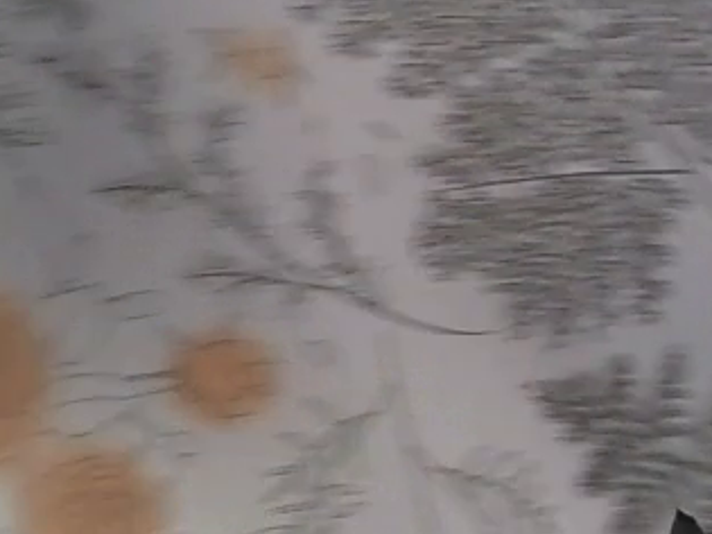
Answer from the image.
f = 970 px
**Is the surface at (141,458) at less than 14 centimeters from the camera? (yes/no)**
no

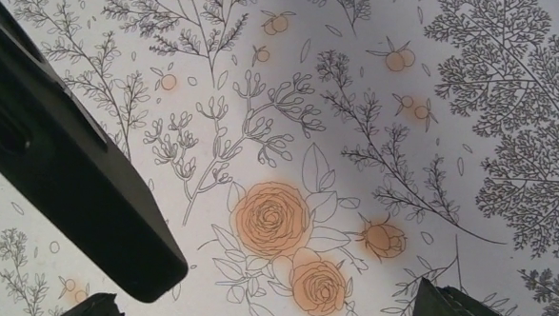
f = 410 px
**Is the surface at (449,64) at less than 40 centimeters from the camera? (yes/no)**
yes

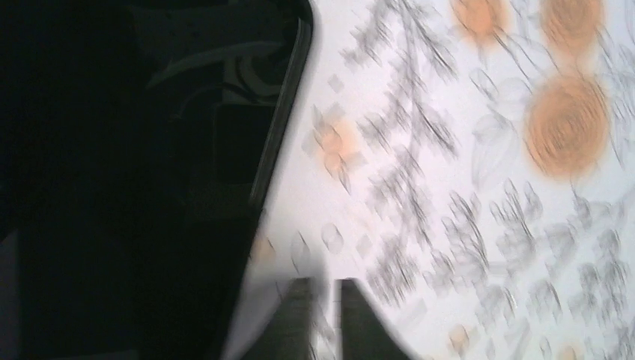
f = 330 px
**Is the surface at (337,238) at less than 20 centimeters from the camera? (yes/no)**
yes

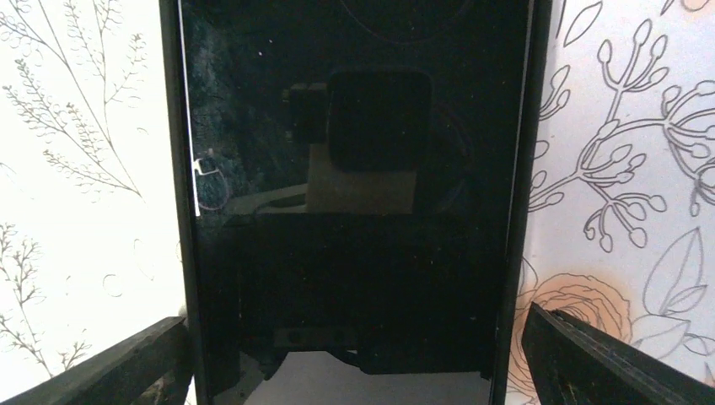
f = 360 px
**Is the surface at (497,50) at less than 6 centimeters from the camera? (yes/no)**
no

